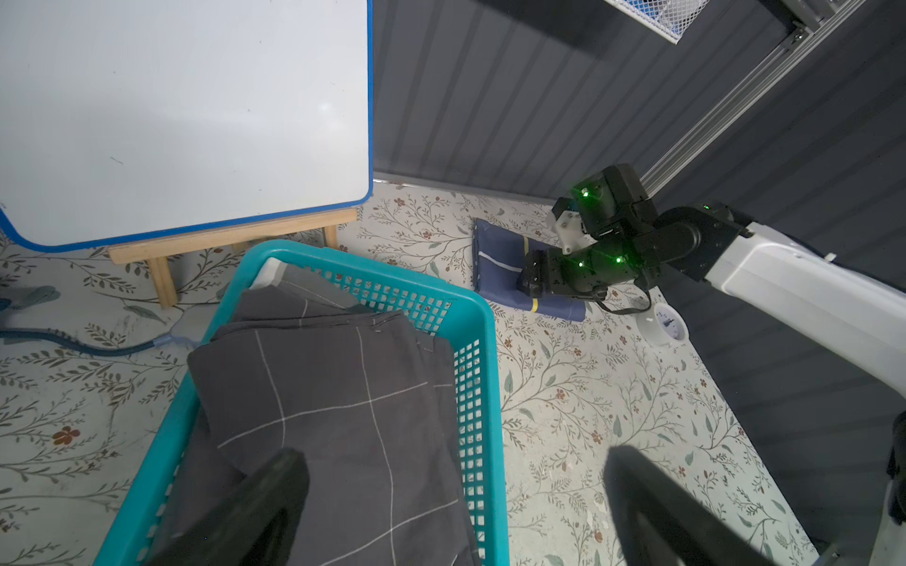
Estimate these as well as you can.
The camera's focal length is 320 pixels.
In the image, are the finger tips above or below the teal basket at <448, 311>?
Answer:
Below.
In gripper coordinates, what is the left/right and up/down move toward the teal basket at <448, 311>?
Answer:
0.4 cm to the left and 11.5 cm down.
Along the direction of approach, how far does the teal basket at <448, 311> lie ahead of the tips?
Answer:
26.6 cm.
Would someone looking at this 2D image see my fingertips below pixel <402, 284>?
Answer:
Yes.
